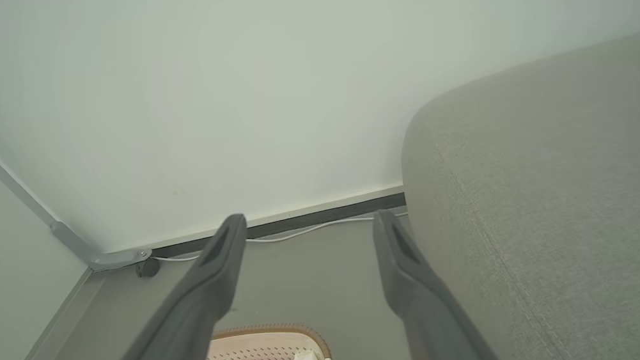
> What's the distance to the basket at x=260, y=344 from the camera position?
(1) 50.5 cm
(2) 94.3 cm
(1)
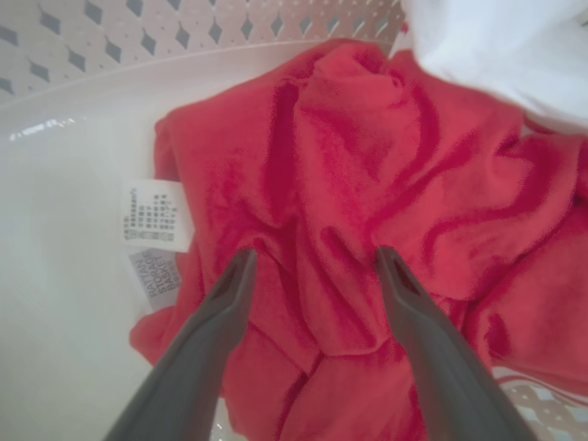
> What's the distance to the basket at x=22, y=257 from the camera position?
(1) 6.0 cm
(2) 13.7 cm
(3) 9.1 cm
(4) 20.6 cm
(2)
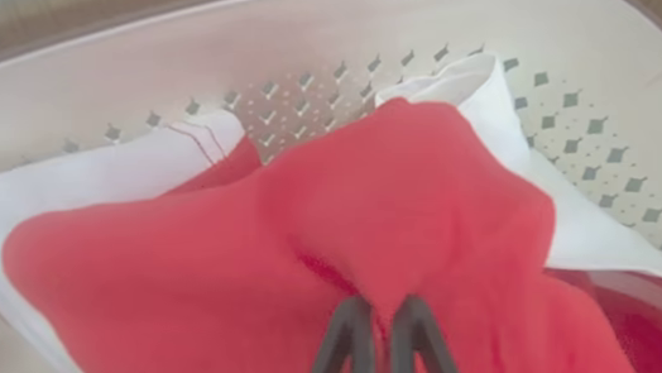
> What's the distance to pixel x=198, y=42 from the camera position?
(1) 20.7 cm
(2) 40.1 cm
(1)
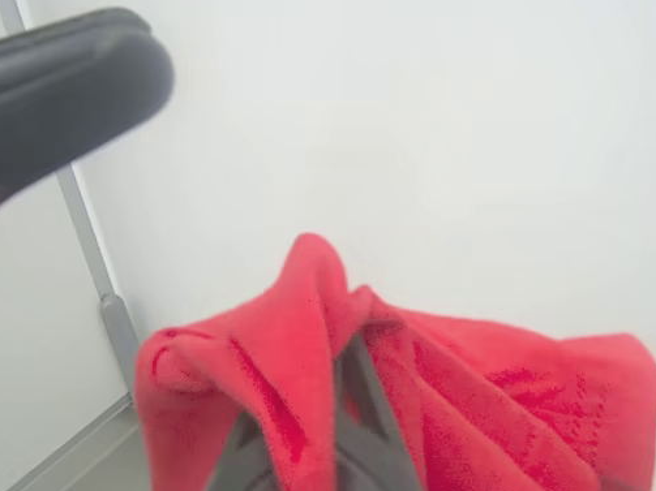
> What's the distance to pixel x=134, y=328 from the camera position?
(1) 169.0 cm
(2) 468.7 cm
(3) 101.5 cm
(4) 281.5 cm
(3)
